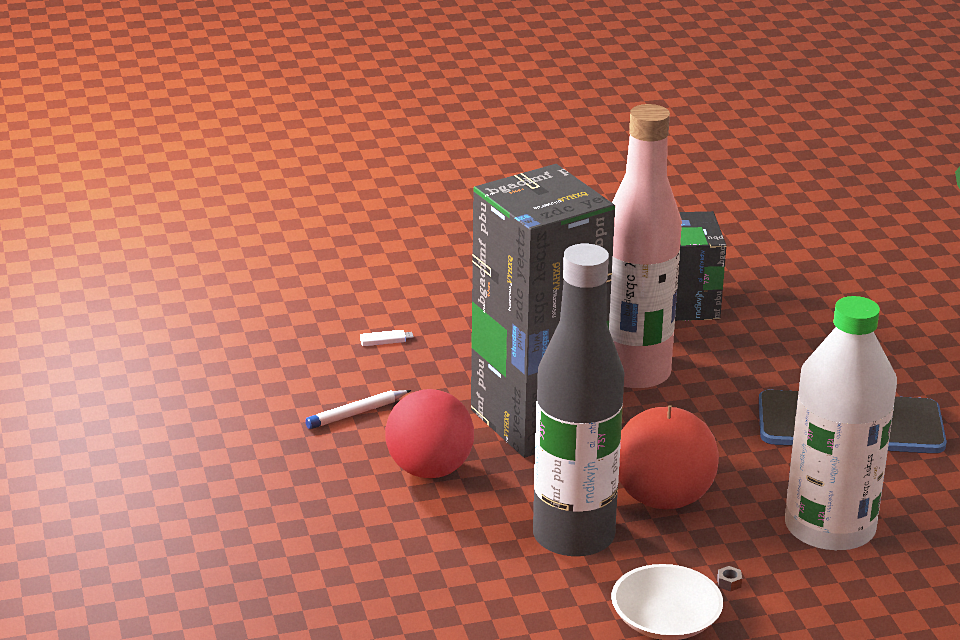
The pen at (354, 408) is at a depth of 5.3 ft.
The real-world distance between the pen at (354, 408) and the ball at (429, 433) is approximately 0.4 ft.
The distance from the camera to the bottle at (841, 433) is 4.7 ft.
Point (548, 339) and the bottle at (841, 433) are 0.8 ft apart.
